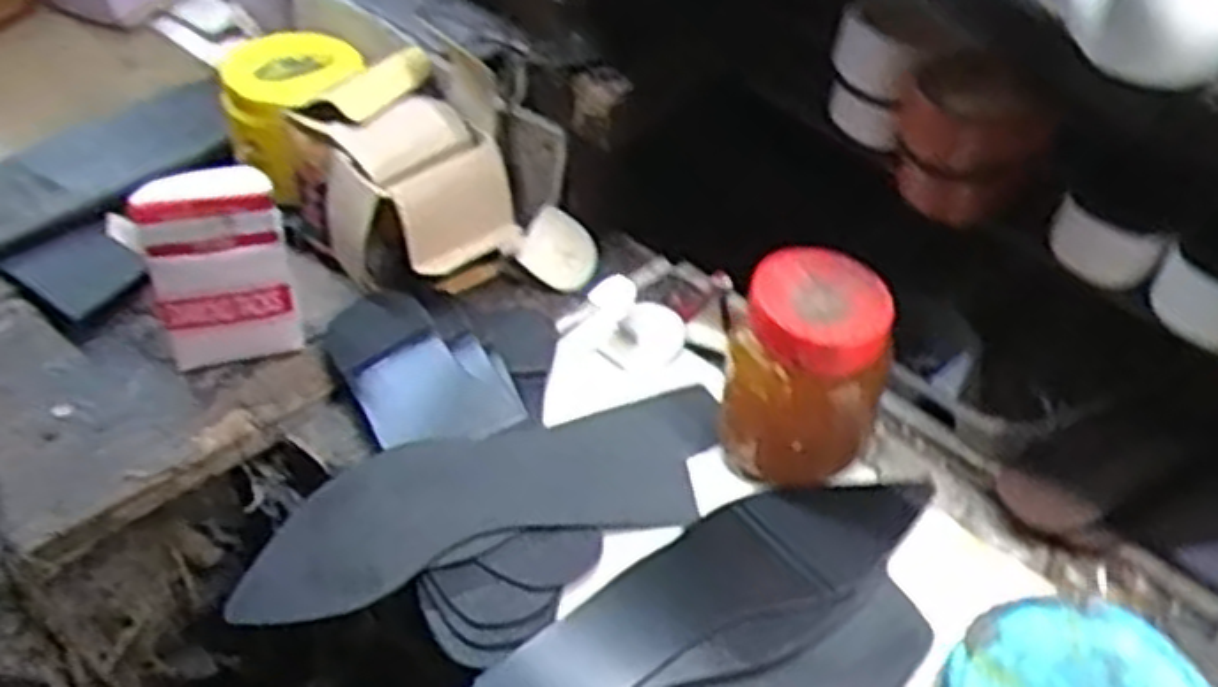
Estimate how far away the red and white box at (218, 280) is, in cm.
67.1
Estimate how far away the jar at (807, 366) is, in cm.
60.9
